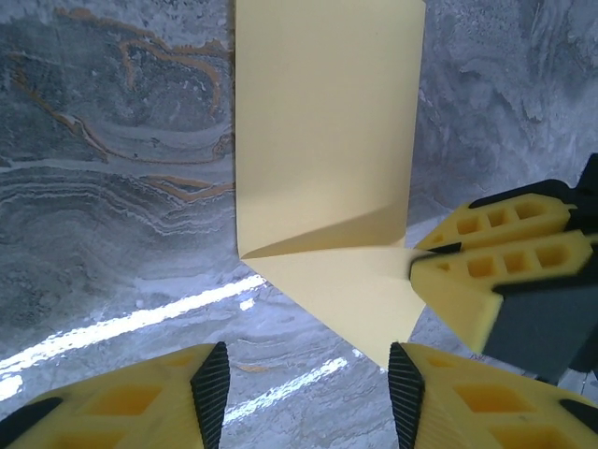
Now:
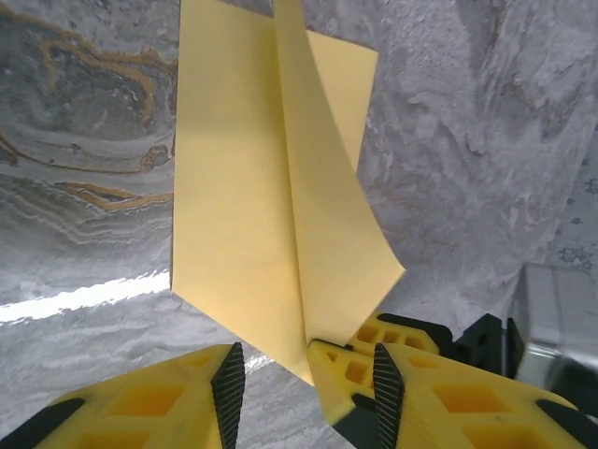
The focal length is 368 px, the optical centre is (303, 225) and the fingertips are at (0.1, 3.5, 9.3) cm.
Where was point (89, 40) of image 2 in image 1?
[160, 36]
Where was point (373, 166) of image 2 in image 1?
[430, 141]
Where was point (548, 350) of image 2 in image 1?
out of view
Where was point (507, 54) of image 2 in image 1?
[558, 10]
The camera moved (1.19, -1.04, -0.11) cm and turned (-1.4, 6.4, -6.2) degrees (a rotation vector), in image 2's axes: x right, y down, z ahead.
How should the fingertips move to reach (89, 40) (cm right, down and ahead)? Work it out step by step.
Same point in image 1: (160, 36)
Lens distortion: small
Corrected for the turn = (160, 36) rotated by (1.4, -6.4, 6.2) degrees = (132, -3)
Parallax in x = 132 - 89 = 43 px
Pixels from centre = 132 - 303 = -171 px
Depth = (focal length * move right - pixels from centre * move ahead) / parallax = (368 * 1.19 - (-171) * (-0.11)) / 43 = (437.92 - 18.81) / 43 = 419.11 / 43 = 9.7 cm
Right of the camera = (x - centre x) * depth / focal length = (89 - 303) * 9.7 / 368 = -5.6 cm
Down from the camera = (y - centre y) * depth / focal length = (40 - 225) * 9.7 / 368 = -4.9 cm
Offset = (right, down, depth) - fingertips = (-5.6, -4.9, 9.7) - (0.1, 3.5, 9.3) = (-5.7, -8.4, 0.4) cm
Between the fingers? no
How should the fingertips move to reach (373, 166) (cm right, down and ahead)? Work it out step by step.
Same point in image 1: (430, 141)
Lens distortion: small, but the parallax is too slight for a reliable depth
Depth: about 19.5 cm
Right of the camera = (x - centre x) * depth / focal length = (373 - 303) * 19.5 / 368 = 3.7 cm
Down from the camera = (y - centre y) * depth / focal length = (166 - 225) * 19.5 / 368 = -3.1 cm
Offset = (right, down, depth) - fingertips = (3.7, -3.1, 19.5) - (0.1, 3.5, 9.3) = (3.6, -6.6, 10.2) cm
Between the fingers? no
